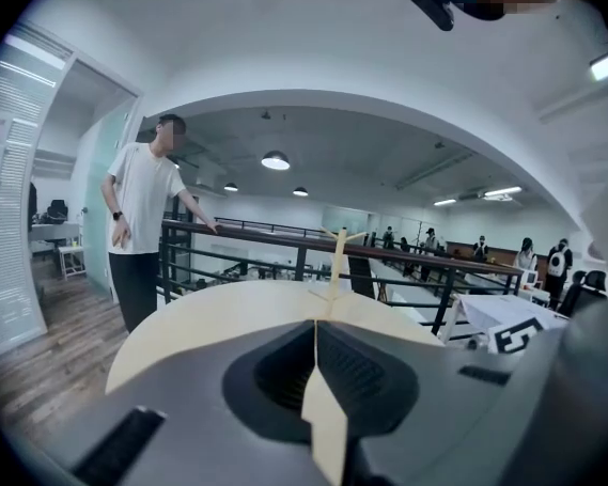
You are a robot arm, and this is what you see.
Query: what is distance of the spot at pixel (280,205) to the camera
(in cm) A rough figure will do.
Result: 640
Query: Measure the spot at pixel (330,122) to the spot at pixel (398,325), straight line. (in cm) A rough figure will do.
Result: 388
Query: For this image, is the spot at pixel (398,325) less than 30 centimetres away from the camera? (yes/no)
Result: no
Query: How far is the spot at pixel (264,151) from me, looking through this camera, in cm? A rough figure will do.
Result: 470
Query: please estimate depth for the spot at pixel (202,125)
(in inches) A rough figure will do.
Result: 126
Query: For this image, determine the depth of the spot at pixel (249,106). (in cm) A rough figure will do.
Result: 119
